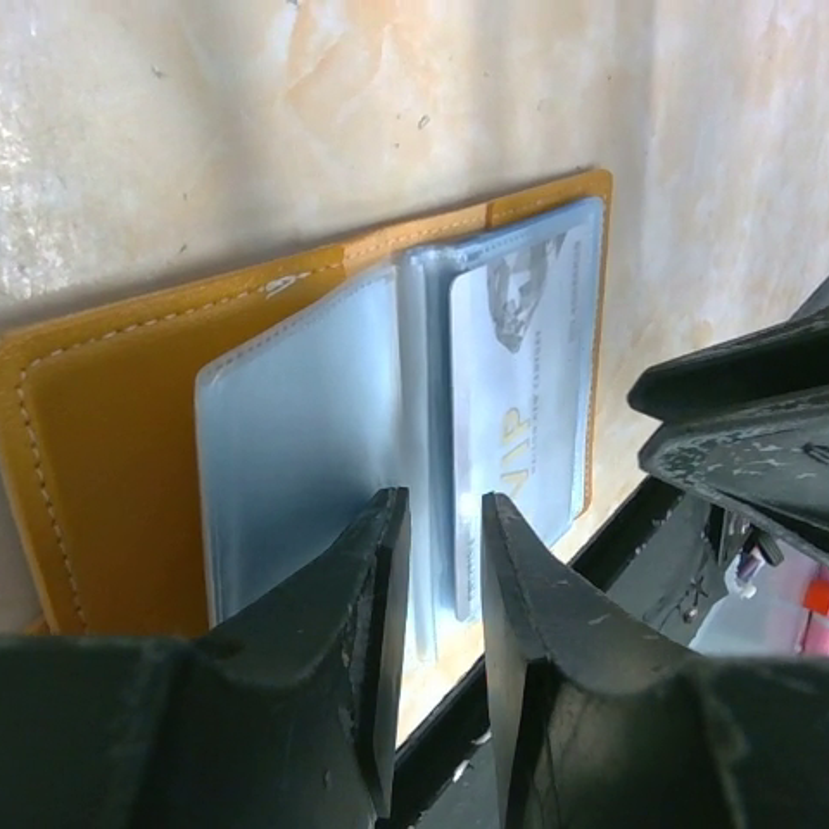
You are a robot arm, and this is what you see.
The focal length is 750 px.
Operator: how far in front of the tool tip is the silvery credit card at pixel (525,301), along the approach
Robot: About 4.3 cm
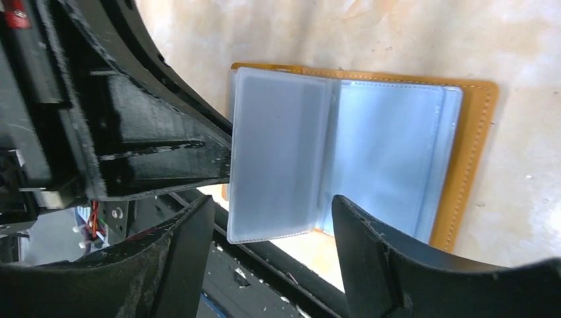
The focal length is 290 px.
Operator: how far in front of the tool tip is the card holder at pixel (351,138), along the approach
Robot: About 3.3 cm
